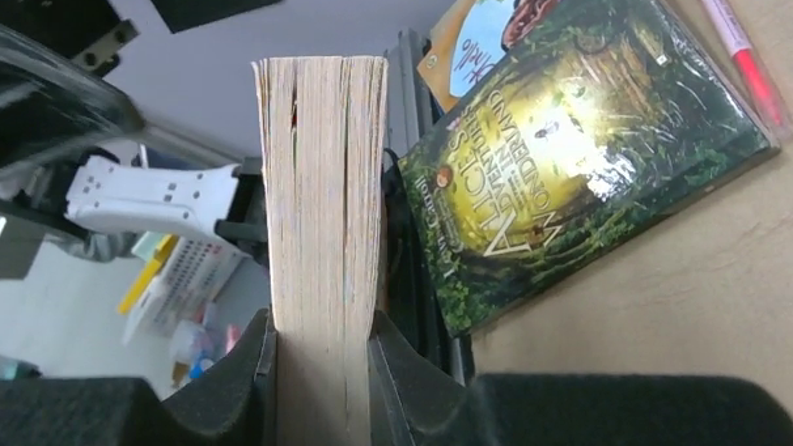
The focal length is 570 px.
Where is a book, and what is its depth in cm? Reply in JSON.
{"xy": [607, 126], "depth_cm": 31.0}
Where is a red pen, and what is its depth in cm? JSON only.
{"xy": [730, 32], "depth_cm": 28.3}
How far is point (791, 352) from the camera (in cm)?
21.8
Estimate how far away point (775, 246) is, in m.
0.24
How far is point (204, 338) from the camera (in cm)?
84.9
